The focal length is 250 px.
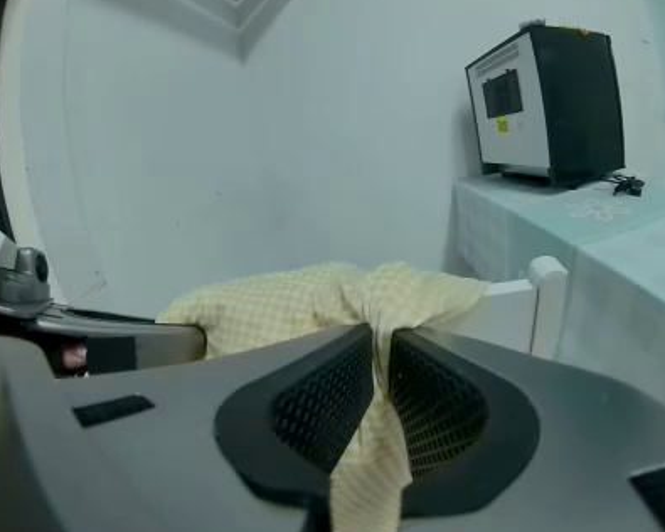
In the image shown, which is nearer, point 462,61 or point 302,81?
point 462,61

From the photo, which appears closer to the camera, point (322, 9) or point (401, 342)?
point (401, 342)

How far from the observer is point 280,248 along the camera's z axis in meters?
1.391

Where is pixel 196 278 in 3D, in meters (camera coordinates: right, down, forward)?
(-0.458, 0.056, 0.853)

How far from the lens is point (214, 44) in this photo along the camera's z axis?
2.884 ft

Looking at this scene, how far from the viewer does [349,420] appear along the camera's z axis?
9.6 centimetres

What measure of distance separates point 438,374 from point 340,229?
126.1 cm

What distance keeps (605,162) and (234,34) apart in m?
1.775

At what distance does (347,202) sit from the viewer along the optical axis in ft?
4.088

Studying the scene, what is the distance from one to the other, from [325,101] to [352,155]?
0.979 ft

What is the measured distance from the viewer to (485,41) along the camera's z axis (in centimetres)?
71.9

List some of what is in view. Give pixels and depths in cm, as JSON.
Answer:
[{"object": "dark box-like appliance", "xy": [547, 105], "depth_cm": 42.3}]

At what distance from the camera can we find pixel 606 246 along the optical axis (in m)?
0.275

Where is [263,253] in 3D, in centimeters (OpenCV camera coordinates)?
(-33.0, -5.4, 123.8)

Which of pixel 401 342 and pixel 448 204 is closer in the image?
pixel 401 342

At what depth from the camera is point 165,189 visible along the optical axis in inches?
29.38

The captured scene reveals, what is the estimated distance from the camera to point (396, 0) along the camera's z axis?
0.744 meters

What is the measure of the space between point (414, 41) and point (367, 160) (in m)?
0.624
